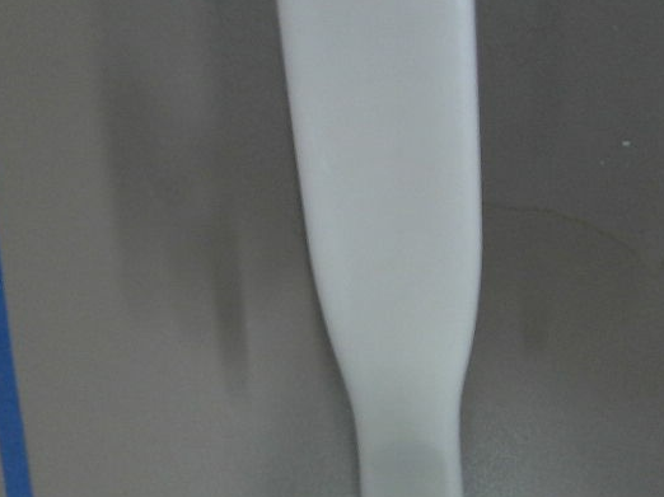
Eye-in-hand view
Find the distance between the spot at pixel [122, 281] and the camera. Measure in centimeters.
Close to 19.2 cm.
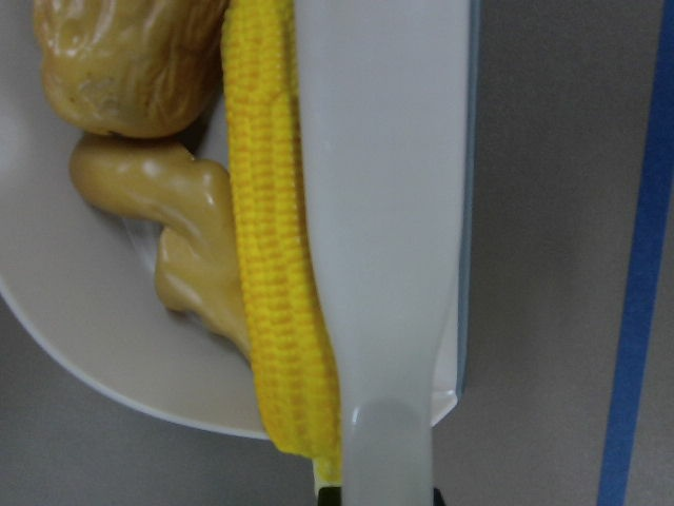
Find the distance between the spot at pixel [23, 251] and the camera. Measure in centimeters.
Close to 17.5 cm.
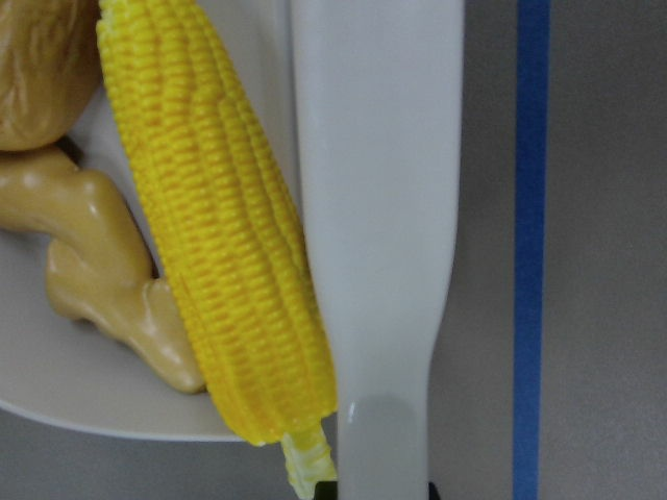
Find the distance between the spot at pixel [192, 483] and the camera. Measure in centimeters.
Close to 24.7 cm.
